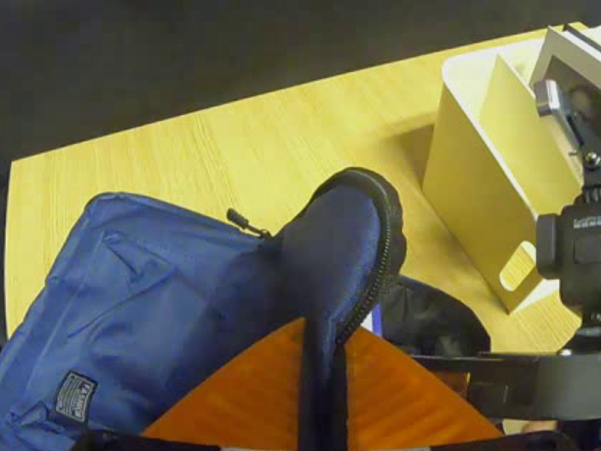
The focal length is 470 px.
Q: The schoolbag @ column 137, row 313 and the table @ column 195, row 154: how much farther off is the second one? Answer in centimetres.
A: 22.9
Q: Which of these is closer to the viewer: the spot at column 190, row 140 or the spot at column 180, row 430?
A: spot at column 180, row 430
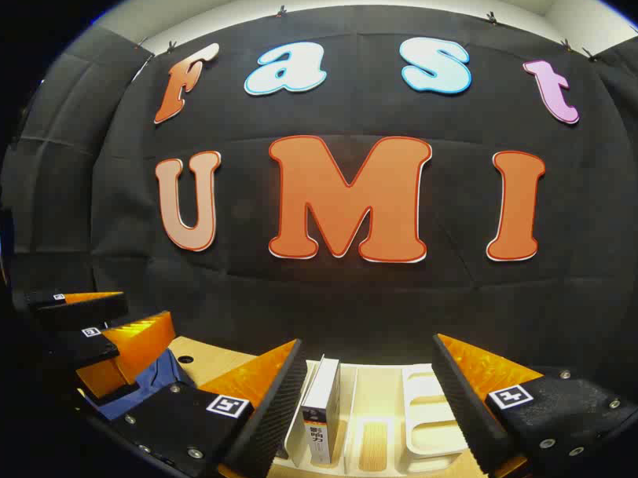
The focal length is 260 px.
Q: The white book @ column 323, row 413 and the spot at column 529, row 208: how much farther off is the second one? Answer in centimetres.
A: 20.8
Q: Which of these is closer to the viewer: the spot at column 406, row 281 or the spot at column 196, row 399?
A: spot at column 196, row 399
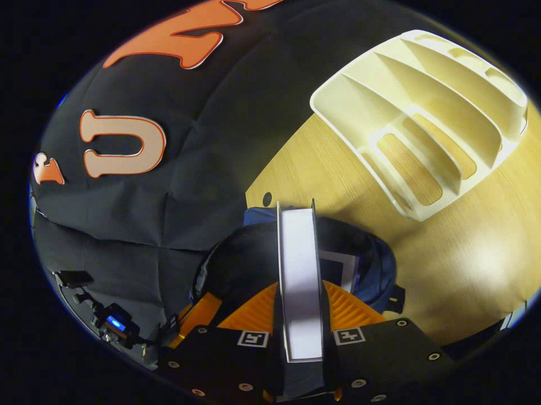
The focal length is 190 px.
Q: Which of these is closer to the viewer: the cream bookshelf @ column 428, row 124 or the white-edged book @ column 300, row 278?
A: white-edged book
